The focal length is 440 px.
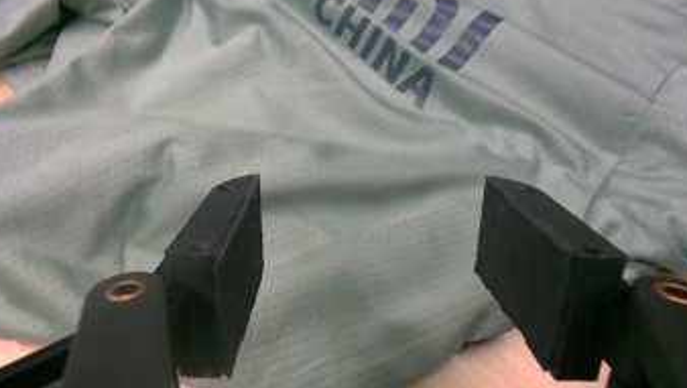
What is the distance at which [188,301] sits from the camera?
2.65 inches

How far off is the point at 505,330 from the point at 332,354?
0.193 ft

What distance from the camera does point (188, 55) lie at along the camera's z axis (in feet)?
0.708

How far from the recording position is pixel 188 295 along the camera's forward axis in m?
0.067

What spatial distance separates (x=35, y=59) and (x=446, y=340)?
9.16 inches

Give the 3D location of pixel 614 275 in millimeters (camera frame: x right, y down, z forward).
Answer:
(41, 12, 68)

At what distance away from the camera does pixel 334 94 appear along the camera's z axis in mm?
203

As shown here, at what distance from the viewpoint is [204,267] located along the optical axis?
6.8 centimetres

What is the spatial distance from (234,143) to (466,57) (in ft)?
0.384

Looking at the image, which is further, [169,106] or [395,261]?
[169,106]

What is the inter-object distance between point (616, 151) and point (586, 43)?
0.064 meters

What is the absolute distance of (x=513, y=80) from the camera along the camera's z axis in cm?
20.5

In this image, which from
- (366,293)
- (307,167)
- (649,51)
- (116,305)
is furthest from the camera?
(649,51)

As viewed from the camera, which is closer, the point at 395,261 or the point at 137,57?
the point at 395,261

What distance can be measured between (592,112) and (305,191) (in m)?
0.131

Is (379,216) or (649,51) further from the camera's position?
(649,51)

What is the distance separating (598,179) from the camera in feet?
0.590

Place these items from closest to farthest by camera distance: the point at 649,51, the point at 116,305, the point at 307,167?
the point at 116,305 → the point at 307,167 → the point at 649,51

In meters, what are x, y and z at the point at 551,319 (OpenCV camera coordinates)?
(0.033, 0.020, 0.071)

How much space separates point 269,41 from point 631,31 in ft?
0.593

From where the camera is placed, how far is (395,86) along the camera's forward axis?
20.5 cm

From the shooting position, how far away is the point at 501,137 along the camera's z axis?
0.190 metres

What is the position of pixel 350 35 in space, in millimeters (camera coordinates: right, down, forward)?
(4, -80, 221)
